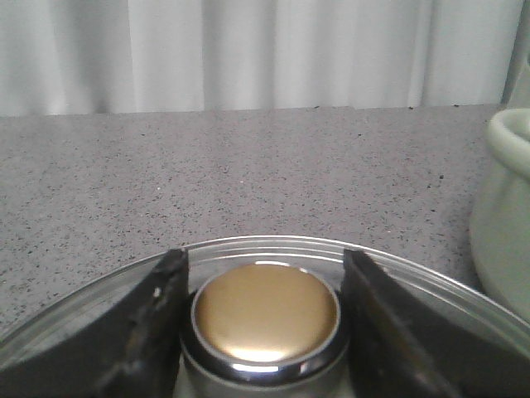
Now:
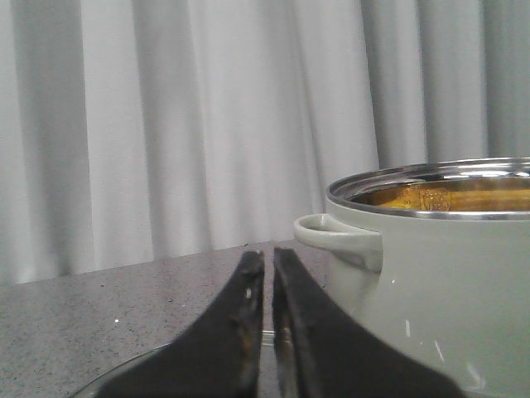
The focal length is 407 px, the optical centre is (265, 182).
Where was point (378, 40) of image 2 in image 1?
out of view
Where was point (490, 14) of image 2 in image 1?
out of view
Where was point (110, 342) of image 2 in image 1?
[150, 219]
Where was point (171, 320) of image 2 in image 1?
[226, 201]
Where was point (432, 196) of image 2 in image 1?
out of view
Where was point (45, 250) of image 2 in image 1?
[77, 79]
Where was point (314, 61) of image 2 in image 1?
out of view
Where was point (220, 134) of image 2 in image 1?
out of view
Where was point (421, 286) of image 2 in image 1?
out of view
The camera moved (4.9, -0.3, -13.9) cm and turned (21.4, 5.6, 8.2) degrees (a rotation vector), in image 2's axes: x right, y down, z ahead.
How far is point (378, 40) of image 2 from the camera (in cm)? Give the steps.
Match in image 1: out of view, so can't triangulate
Estimated depth ≈ 74.4 cm
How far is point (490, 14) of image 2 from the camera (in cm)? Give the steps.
Match in image 1: out of view, so can't triangulate
Estimated depth ≈ 78.8 cm
